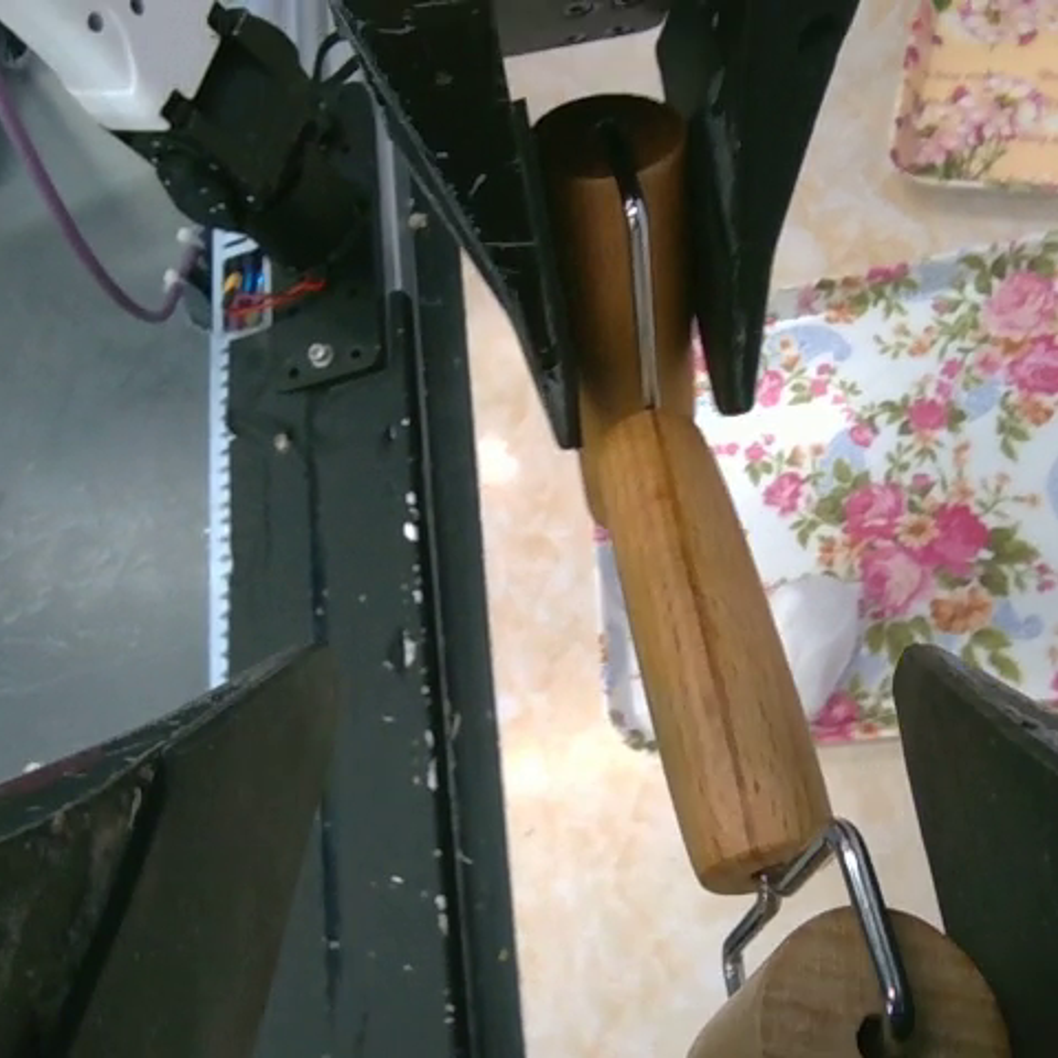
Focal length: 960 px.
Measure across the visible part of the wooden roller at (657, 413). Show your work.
Actual span: about 13.2 cm
Edge pixels: (590, 97), (756, 873)
Span in pixels = sqrt((756 - 590)^2 + (873 - 97)^2) = 794 px
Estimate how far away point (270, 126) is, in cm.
45.7
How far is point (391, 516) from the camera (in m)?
0.507
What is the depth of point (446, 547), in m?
0.503
